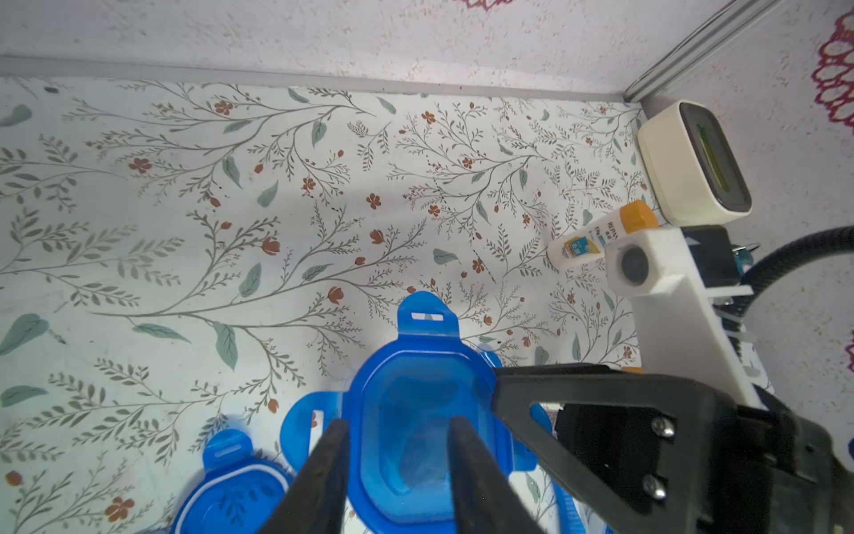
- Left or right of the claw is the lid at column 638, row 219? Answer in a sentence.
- The lateral correction needed for the lid at column 638, row 219 is to the right.
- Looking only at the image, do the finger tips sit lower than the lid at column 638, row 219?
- Yes.
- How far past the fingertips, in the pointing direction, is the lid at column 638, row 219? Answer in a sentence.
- Along the tool axis, the lid at column 638, row 219 sits beyond the tool tip by 221 mm.
